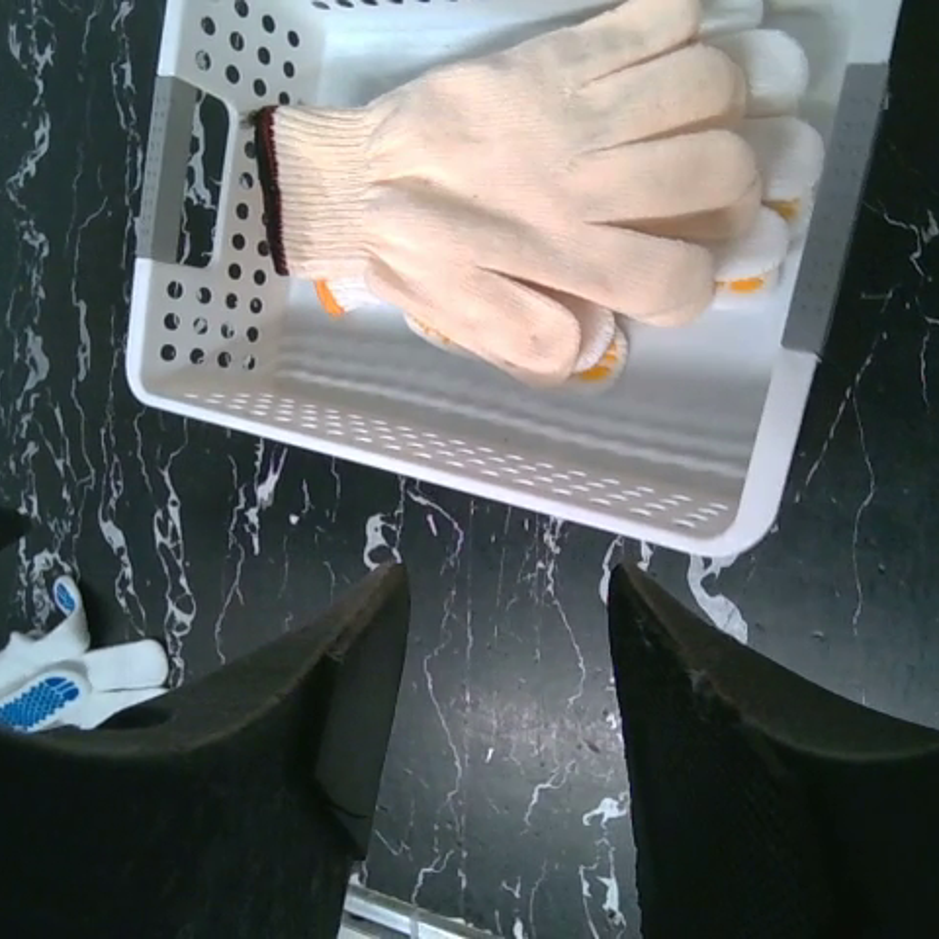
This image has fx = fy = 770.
Find: distance between gripper tips and the glove seen at (505, 184). Tell me briefly. The glove seen at (505, 184) sits 8.7 in from the gripper's fingertips.
